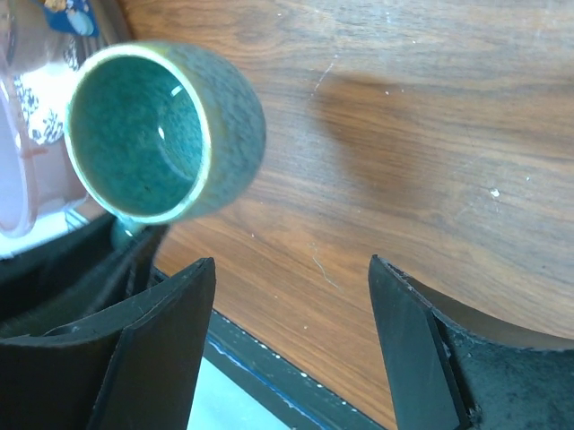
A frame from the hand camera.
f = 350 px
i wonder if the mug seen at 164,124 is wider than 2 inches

yes

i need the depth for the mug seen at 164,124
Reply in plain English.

Relative to the camera, the mug seen at 164,124 sits at a depth of 23.5 centimetres.

